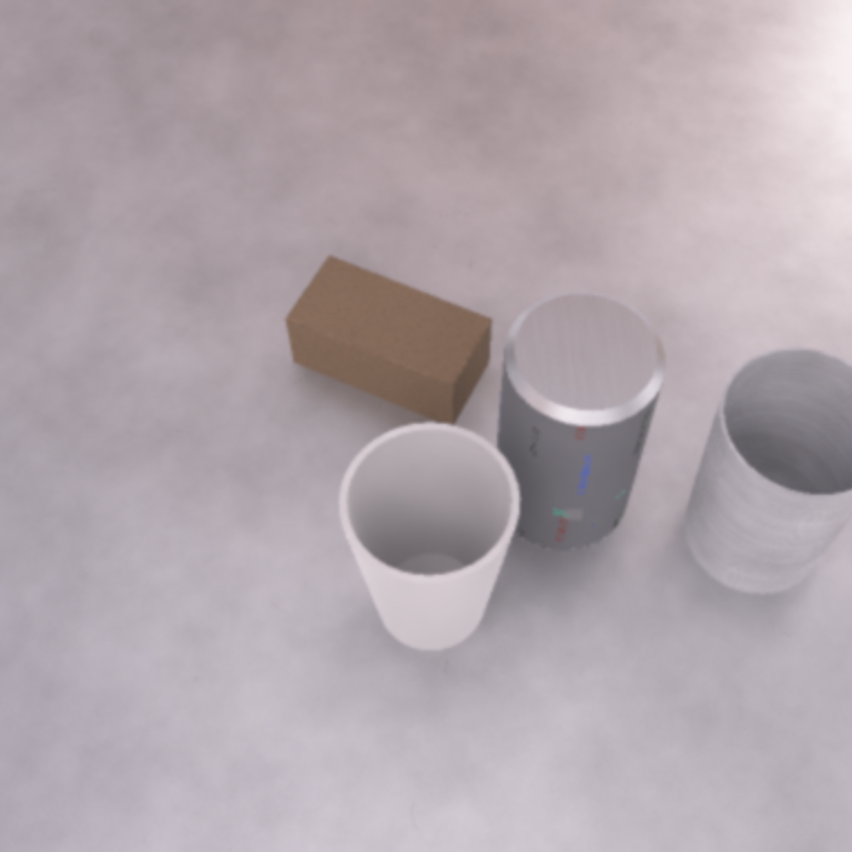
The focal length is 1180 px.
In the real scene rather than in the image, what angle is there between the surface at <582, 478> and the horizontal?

90 degrees.

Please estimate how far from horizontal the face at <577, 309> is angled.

0 degrees.

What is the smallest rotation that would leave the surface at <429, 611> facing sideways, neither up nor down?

6 degrees.

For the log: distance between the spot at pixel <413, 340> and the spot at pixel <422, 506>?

93 mm.

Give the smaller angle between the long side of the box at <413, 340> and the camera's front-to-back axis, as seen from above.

63 degrees.

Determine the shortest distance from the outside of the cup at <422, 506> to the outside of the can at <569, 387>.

15 mm.

